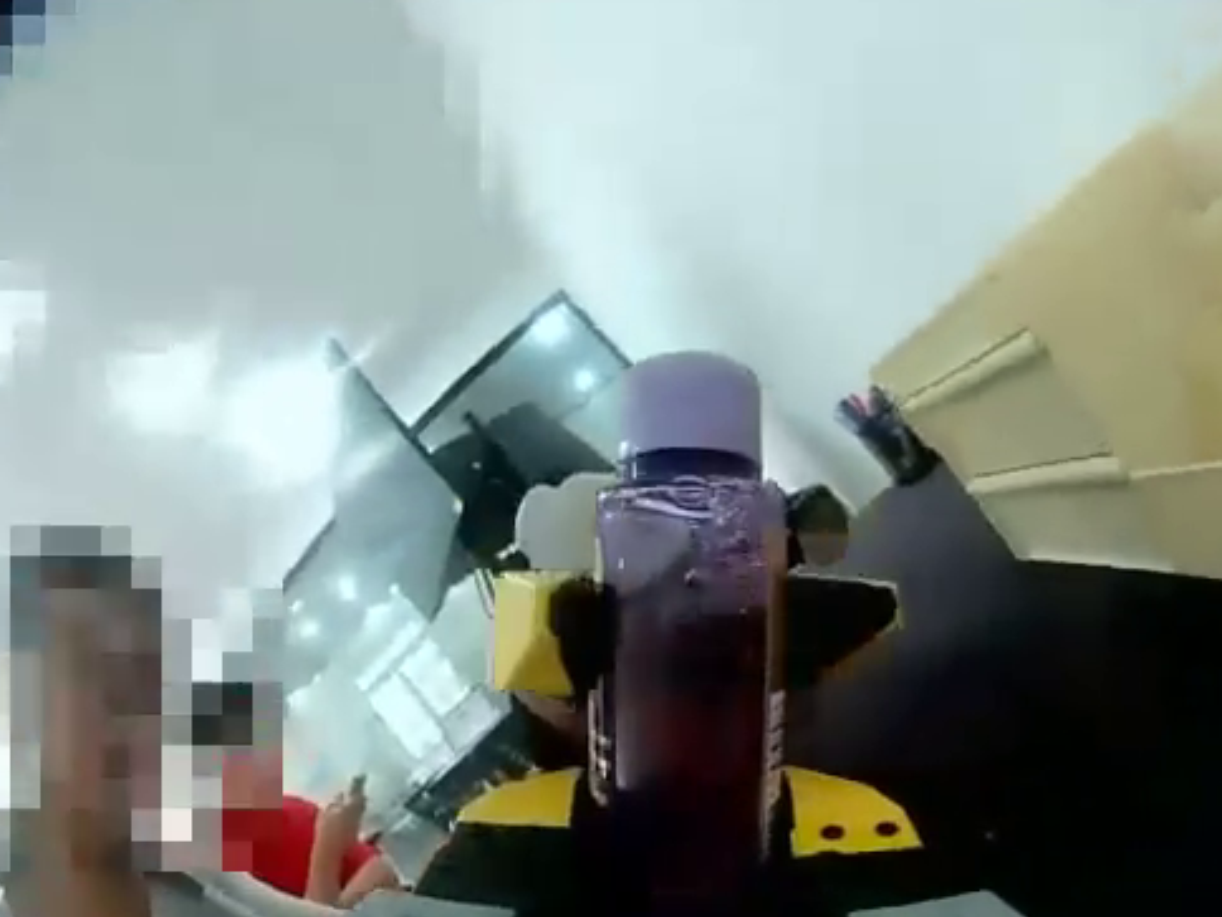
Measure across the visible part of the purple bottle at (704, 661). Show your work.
Actual size ≈ 2.8 cm
Opposite edges: (612, 660), (779, 663)
Apparent size = √((779 - 612)² + (663 - 660)²) = 167 px
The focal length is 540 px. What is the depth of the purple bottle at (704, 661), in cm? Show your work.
Distance from the camera = focal length · actual size / apparent size = 540 · 2.8 / 167 = 9.1 cm
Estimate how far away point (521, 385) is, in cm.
271.5
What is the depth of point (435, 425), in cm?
269.9
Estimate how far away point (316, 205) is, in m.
1.248
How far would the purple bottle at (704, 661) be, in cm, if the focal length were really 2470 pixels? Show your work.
Distance from the camera = focal length · actual size / apparent size = 2470 · 2.8 / 167 = 41.4 cm
